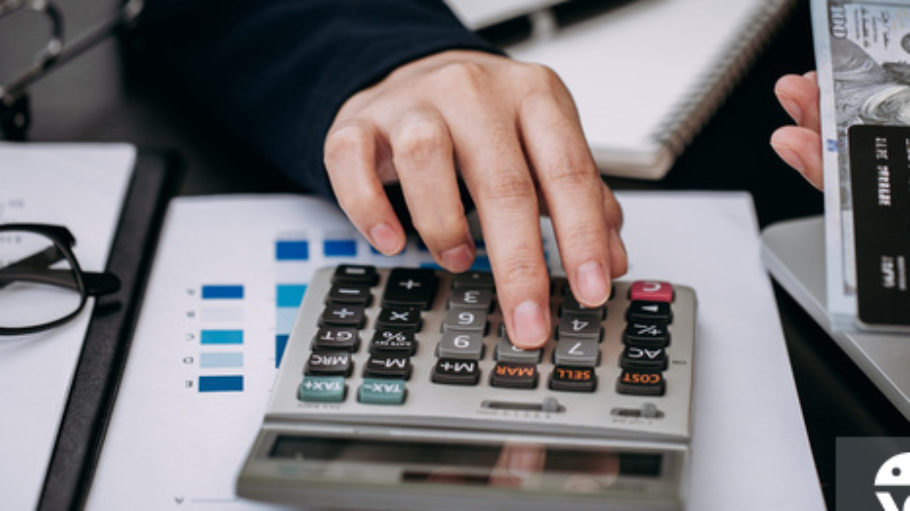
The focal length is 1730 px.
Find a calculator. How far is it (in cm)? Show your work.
Pixel: (479, 404)
Edges: (272, 400), (690, 404)
Apparent size = √((690 - 272)² + (404 - 400)²) = 418 px
True size ≈ 12.4 cm
Distance from the camera = focal length · true size / apparent size = 1730 · 12.4 / 418 = 51.3 cm
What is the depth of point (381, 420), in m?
0.51
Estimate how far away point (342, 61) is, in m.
0.64
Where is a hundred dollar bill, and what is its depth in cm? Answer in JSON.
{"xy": [903, 166], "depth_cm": 51.6}
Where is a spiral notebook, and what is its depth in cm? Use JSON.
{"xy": [641, 38], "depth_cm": 75.7}
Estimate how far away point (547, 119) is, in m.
0.59
